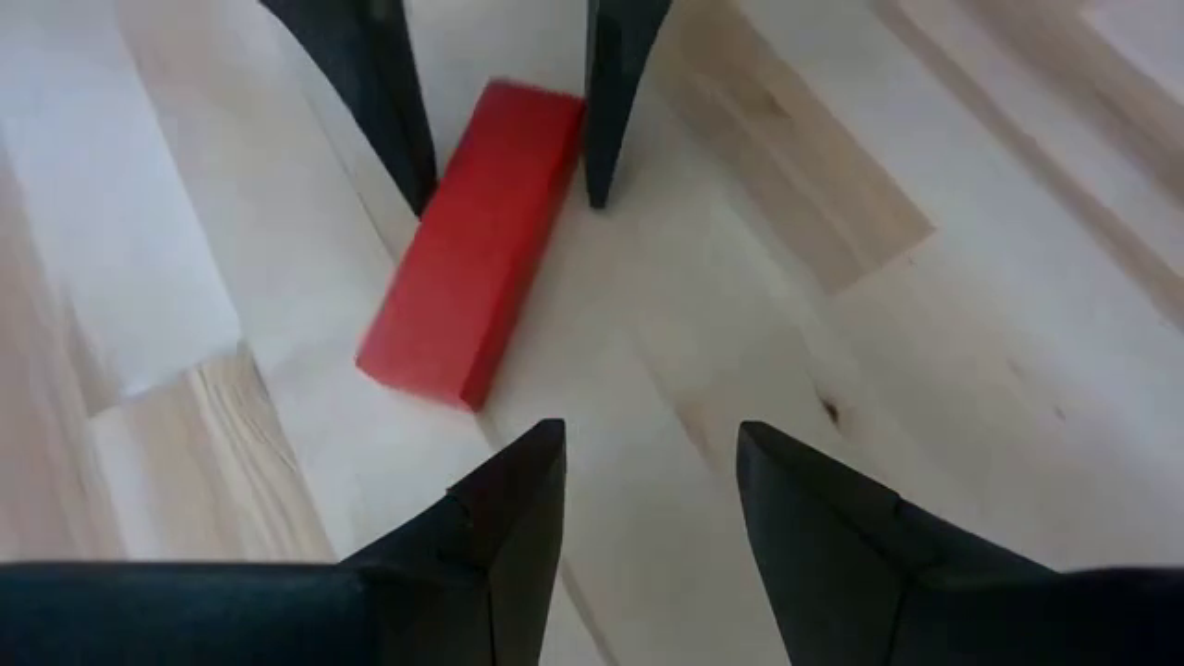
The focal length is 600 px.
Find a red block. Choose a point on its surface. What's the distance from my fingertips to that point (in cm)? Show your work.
Where the fingertips would meet: pixel (652, 442), depth: about 11.0 cm
Red block: pixel (437, 335), depth: about 14.5 cm
Forward = object depth - fingertip depth = 14.5 - 11.0 = 3.5 cm
Right of the fingertips: about -4.9 cm
Down from the fingertips: about -2.0 cm
Total distance = sqrt(forward^2 + right^2 + down^2) = sqrt(3.5^2 + (-4.9)^2 + (-2.0)^2) = 6.3 cm
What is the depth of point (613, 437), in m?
0.15
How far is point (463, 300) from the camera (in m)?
0.15
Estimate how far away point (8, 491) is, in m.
0.15
